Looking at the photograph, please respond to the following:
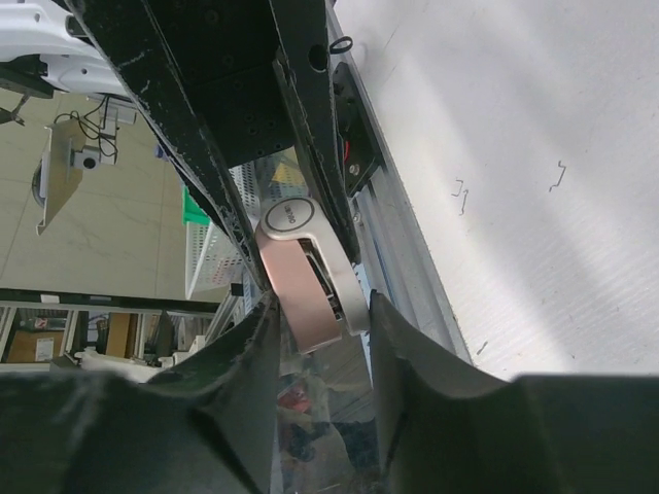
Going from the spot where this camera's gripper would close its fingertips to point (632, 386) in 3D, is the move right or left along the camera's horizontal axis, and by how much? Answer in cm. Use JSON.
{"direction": "right", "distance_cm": 2.7}

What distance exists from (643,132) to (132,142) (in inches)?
127.51

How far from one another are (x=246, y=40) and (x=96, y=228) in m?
2.91

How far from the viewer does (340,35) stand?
568 mm

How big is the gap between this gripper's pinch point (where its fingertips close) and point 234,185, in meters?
0.06

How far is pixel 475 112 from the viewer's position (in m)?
0.32

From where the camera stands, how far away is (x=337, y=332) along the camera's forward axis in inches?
5.22

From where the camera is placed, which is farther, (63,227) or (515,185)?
(63,227)

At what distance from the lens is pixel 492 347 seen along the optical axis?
0.895ft

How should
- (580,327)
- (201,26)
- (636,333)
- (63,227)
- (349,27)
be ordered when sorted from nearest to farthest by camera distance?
1. (201,26)
2. (636,333)
3. (580,327)
4. (349,27)
5. (63,227)

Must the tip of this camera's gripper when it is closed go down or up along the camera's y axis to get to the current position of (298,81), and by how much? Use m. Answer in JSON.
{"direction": "up", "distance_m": 0.077}

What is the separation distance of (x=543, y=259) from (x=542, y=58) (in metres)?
0.14

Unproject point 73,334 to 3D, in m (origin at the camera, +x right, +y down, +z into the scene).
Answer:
(-1.653, 0.547, 2.547)

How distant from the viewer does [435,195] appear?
0.34m

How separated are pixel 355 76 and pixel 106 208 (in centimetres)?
269.3

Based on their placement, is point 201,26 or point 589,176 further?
point 589,176

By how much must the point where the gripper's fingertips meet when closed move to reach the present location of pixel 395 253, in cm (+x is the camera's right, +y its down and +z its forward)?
(6.4, -1.4, 23.6)

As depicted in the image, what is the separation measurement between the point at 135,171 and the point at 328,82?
309.9cm

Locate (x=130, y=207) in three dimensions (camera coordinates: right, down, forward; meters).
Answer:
(-1.396, -0.296, 2.769)

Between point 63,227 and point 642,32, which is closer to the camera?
point 642,32

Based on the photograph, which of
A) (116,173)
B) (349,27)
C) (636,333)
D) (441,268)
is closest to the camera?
(636,333)

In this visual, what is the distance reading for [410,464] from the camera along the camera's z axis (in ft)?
0.18

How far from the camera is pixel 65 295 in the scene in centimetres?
245.3

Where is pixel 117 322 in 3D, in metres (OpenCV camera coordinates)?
(-1.431, 0.489, 2.670)

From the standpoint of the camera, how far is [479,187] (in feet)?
0.99

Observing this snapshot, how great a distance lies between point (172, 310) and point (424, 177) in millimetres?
2641

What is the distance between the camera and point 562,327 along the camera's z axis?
23.2 cm
